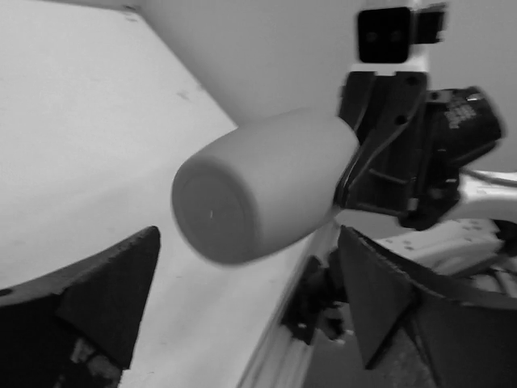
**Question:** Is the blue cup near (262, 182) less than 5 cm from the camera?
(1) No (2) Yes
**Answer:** 1

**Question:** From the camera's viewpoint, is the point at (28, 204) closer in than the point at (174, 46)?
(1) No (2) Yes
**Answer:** 2

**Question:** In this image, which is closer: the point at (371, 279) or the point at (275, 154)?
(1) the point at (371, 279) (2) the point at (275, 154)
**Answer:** 1

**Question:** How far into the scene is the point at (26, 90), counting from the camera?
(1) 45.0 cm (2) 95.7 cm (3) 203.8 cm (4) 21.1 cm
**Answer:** 1

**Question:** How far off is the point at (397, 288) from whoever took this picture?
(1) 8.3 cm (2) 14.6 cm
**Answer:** 1

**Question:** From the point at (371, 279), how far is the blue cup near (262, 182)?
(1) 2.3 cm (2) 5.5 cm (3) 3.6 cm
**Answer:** 2

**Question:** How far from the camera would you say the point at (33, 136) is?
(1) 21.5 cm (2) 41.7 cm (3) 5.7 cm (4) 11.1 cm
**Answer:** 2

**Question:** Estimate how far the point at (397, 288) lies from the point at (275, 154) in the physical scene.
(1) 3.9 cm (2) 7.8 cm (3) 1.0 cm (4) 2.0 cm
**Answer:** 2

